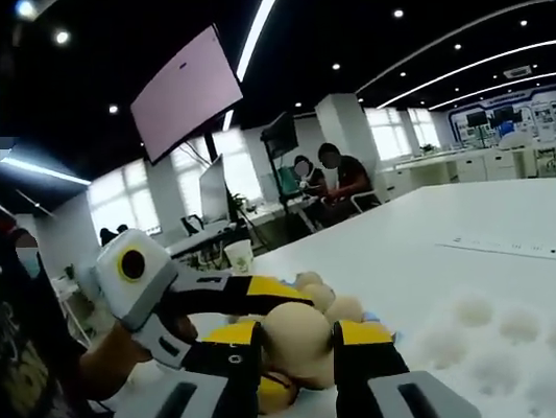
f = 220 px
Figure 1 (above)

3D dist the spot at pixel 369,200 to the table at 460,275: 1.97 meters.
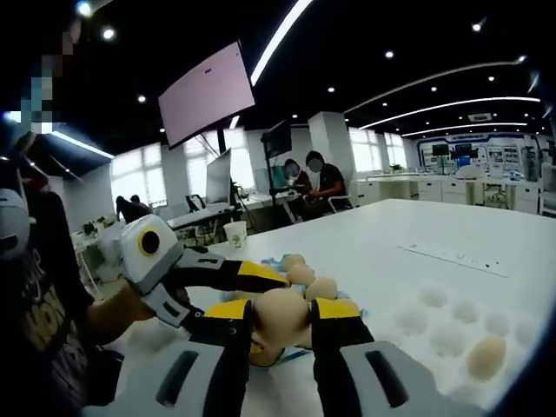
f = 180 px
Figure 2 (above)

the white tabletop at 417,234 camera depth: 0.40 meters.
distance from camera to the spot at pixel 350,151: 4.20 meters.
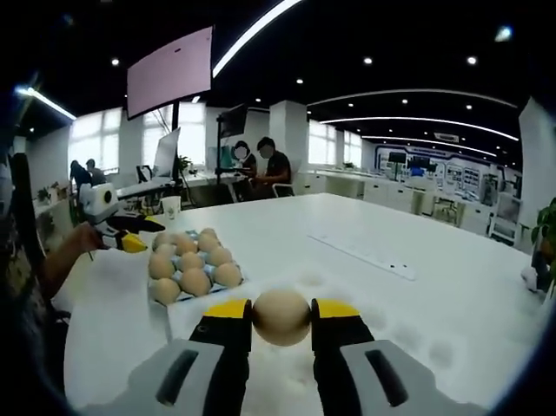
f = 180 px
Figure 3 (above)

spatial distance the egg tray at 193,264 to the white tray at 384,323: 0.27 meters.
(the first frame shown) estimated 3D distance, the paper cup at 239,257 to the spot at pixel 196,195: 4.32 meters.
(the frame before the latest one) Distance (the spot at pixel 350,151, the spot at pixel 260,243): 4.38 meters.
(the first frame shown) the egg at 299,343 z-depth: 0.09 meters.
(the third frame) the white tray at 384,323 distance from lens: 0.17 meters.
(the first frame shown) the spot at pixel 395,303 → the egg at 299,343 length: 0.21 meters.
